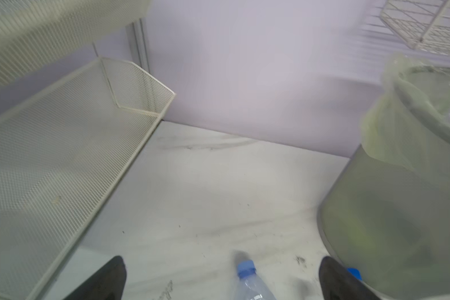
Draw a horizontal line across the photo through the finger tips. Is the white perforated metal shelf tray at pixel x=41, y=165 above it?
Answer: Yep.
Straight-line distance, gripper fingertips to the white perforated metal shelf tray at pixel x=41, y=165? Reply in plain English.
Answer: The white perforated metal shelf tray at pixel x=41, y=165 sits 11.7 inches from the gripper's fingertips.
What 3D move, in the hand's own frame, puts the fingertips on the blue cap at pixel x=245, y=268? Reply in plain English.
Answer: Using the gripper's own axes, the move from the fingertips to the blue cap at pixel x=245, y=268 is 1.5 inches to the right, 8.3 inches down and 5.8 inches forward.
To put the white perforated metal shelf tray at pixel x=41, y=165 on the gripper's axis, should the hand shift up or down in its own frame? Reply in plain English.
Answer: For pointing at the white perforated metal shelf tray at pixel x=41, y=165, the required vertical shift in the tool frame is down.
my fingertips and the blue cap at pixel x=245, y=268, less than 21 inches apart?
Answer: Yep.
